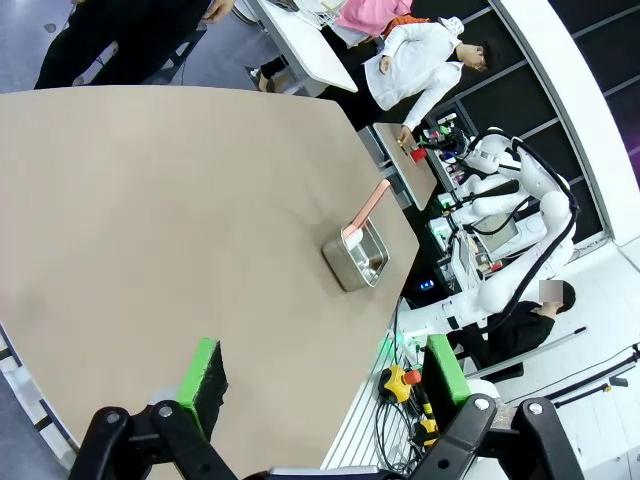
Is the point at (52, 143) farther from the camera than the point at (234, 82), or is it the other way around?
I think the point at (234, 82).
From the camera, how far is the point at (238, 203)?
The point at (238, 203) sits about 54.2 cm away.
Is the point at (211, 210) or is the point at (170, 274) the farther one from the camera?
The point at (211, 210) is more distant.
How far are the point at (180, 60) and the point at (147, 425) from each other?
Estimated: 216.2 cm.
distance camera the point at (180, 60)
Roughly 178.9 cm from the viewpoint.
